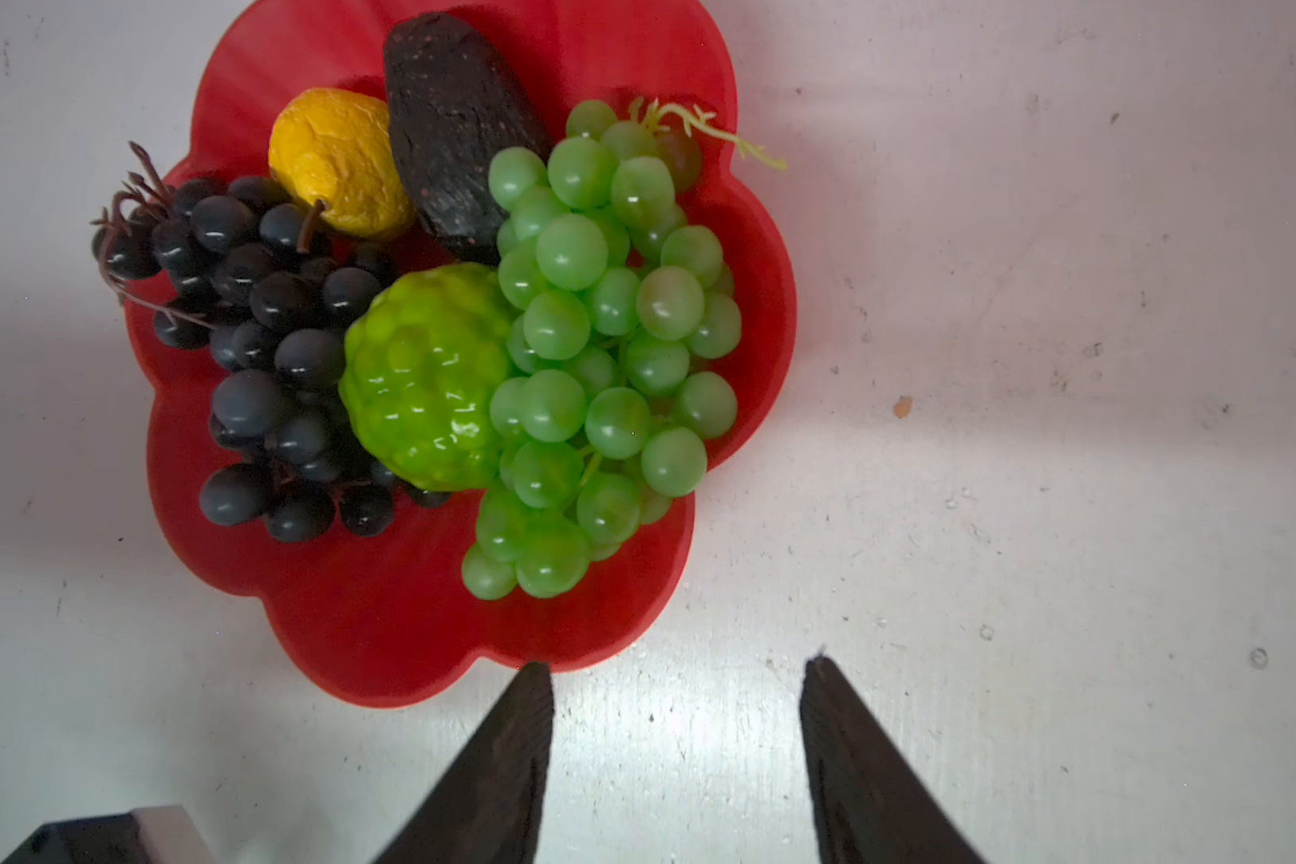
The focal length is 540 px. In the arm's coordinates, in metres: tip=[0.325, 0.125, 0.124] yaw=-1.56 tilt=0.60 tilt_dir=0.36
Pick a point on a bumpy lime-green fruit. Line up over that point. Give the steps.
Bumpy lime-green fruit: at (431, 380)
Going straight down, the gripper lands at: (741, 553)
Offset right in the image ≈ -0.081 m
Offset up in the image ≈ 0.058 m
Image right, in the arm's axes = (cos(yaw), sin(yaw)) = (cos(-1.56), sin(-1.56)) = (0.011, -1.000)
Image up, in the arm's axes = (-sin(yaw), cos(yaw)) = (1.000, 0.011)
Move = offset right × image right + offset up × image up = -0.081 × (0.011, -1.000) + 0.058 × (1.000, 0.011) = (0.057, 0.082) m
Target = tip + move = (0.325, 0.125) + (0.057, 0.082) = (0.382, 0.207) m
Distance to move = √(0.057² + 0.082²) = 0.100 m
Already lined up (within 0.02 m)? 0.100 ≥ 0.02, so no
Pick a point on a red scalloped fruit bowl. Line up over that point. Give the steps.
Red scalloped fruit bowl: at (405, 653)
Going straight down, the gripper lands at: (741, 553)
Offset right in the image ≈ -0.111 m
Offset up in the image ≈ -0.028 m
Image right, in the arm's axes = (cos(yaw), sin(yaw)) = (cos(-1.56), sin(-1.56)) = (0.011, -1.000)
Image up, in the arm's axes = (-sin(yaw), cos(yaw)) = (1.000, 0.011)
Move = offset right × image right + offset up × image up = -0.111 × (0.011, -1.000) + (-0.028) × (1.000, 0.011) = (-0.029, 0.111) m
Target = tip + move = (0.325, 0.125) + (-0.029, 0.111) = (0.296, 0.236) m
Distance to move = √((-0.029)² + 0.111²) = 0.115 m
Already lined up (within 0.02 m)? 0.115 ≥ 0.02, so no
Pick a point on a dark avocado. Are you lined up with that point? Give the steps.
Dark avocado: at (454, 123)
Going straight down, the gripper lands at: (741, 553)
Offset right in the image ≈ -0.085 m
Offset up in the image ≈ 0.137 m
Image right, in the arm's axes = (cos(yaw), sin(yaw)) = (cos(-1.56), sin(-1.56)) = (0.011, -1.000)
Image up, in the arm's axes = (-sin(yaw), cos(yaw)) = (1.000, 0.011)
Move = offset right × image right + offset up × image up = -0.085 × (0.011, -1.000) + 0.137 × (1.000, 0.011) = (0.136, 0.087) m
Target = tip + move = (0.325, 0.125) + (0.136, 0.087) = (0.461, 0.212) m
Distance to move = √(0.136² + 0.087²) = 0.161 m
Lined up (within 0.02 m)? 0.161 ≥ 0.02, so no
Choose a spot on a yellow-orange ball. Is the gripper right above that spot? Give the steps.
Yellow-orange ball: at (339, 155)
Going straight down, the gripper lands at: (741, 553)
Offset right in the image ≈ -0.133 m
Offset up in the image ≈ 0.134 m
Image right, in the arm's axes = (cos(yaw), sin(yaw)) = (cos(-1.56), sin(-1.56)) = (0.011, -1.000)
Image up, in the arm's axes = (-sin(yaw), cos(yaw)) = (1.000, 0.011)
Move = offset right × image right + offset up × image up = -0.133 × (0.011, -1.000) + 0.134 × (1.000, 0.011) = (0.133, 0.134) m
Target = tip + move = (0.325, 0.125) + (0.133, 0.134) = (0.458, 0.259) m
Distance to move = √(0.133² + 0.134²) = 0.189 m
Lined up (within 0.02 m)? 0.189 ≥ 0.02, so no
